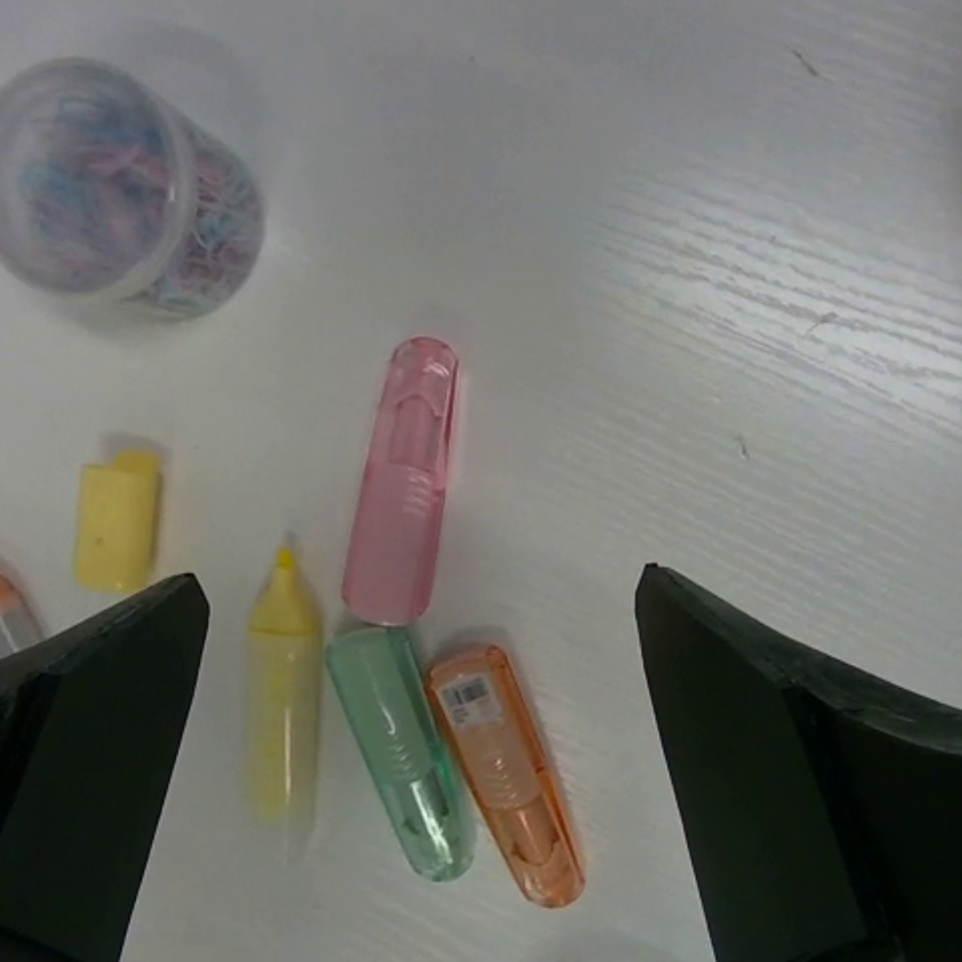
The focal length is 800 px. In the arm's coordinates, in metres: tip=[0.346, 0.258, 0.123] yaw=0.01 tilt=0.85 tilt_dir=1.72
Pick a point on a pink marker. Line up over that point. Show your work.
Pink marker: at (391, 560)
Spot straight below the gripper: (481, 537)
Gap right in the image ≈ -0.026 m
Gap up in the image ≈ -0.006 m
Image right, in the arm's axes = (cos(yaw), sin(yaw)) = (cos(0.01), sin(0.01)) = (1.000, 0.010)
Image up, in the arm's axes = (-sin(yaw), cos(yaw)) = (-0.010, 1.000)
Move = gap right × image right + gap up × image up = -0.026 × (1.000, 0.010) + (-0.006) × (-0.010, 1.000) = (-0.026, -0.006) m
New position = tip + move = (0.346, 0.258) + (-0.026, -0.006) = (0.320, 0.252) m
Length of the move = √((-0.026)² + (-0.006)²) = 0.027 m
Already lined up (within 0.02 m)? 0.027 ≥ 0.02, so no
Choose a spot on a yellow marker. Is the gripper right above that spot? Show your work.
Yellow marker: at (285, 650)
Spot straight below the gripper: (481, 537)
Gap right in the image ≈ -0.060 m
Gap up in the image ≈ -0.034 m
Image right, in the arm's axes = (cos(yaw), sin(yaw)) = (cos(0.01), sin(0.01)) = (1.000, 0.010)
Image up, in the arm's axes = (-sin(yaw), cos(yaw)) = (-0.010, 1.000)
Move = gap right × image right + gap up × image up = -0.060 × (1.000, 0.010) + (-0.034) × (-0.010, 1.000) = (-0.060, -0.035) m
New position = tip + move = (0.346, 0.258) + (-0.060, -0.035) = (0.286, 0.223) m
Length of the move = √((-0.060)² + (-0.035)²) = 0.069 m
Lined up (within 0.02 m)? 0.069 ≥ 0.02, so no
